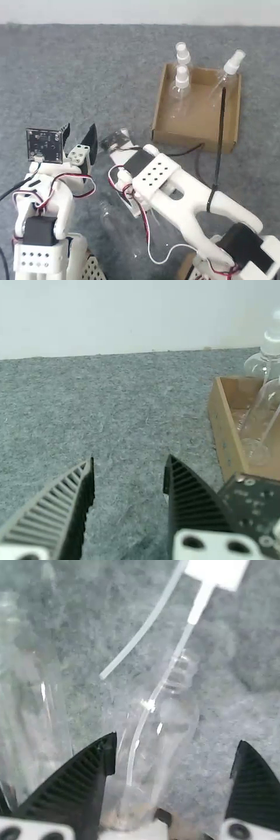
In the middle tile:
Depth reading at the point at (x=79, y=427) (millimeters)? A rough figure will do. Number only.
365
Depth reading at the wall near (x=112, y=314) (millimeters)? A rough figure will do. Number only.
491
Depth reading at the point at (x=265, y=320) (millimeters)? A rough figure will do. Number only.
528
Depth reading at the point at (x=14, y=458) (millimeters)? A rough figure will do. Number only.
319
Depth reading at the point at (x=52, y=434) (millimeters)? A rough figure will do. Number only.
351
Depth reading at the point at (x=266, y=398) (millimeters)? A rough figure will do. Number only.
280
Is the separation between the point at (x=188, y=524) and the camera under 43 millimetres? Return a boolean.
False
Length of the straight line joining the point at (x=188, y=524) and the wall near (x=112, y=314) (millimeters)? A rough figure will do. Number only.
470
